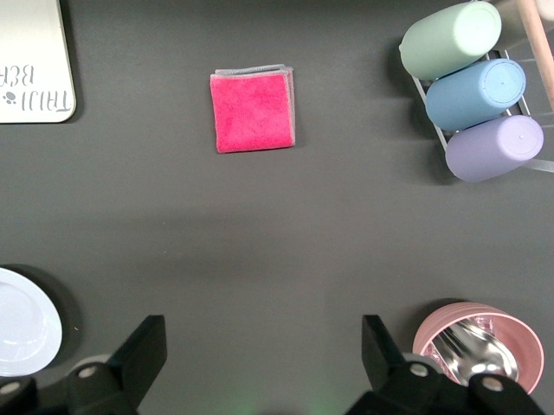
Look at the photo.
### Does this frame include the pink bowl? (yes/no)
yes

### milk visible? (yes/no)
no

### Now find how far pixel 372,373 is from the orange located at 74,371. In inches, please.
no orange in this image

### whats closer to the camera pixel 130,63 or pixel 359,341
pixel 130,63

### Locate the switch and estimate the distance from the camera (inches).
not visible

